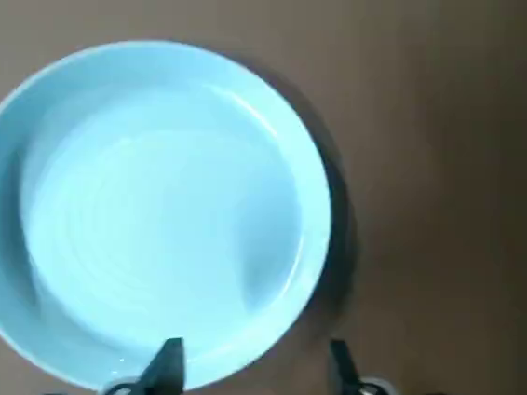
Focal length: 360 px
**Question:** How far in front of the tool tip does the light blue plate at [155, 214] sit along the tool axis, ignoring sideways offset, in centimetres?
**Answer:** 4.5 cm.

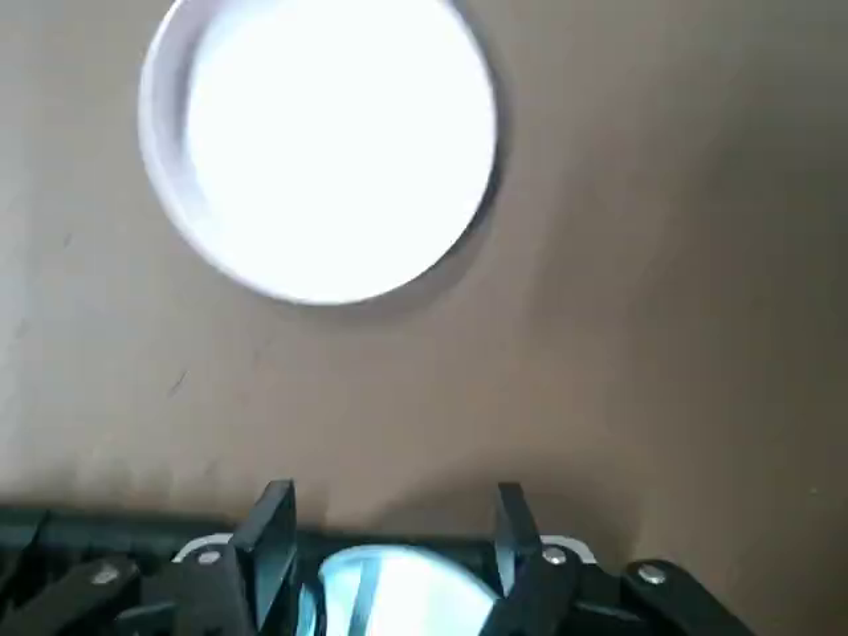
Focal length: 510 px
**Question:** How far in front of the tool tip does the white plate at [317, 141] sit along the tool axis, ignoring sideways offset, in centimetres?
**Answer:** 15.1 cm.

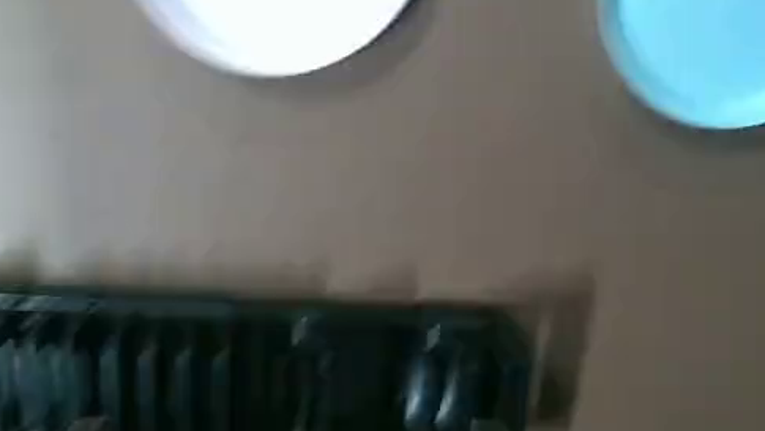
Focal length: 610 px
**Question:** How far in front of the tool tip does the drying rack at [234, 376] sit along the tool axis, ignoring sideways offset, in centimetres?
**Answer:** 26.8 cm.

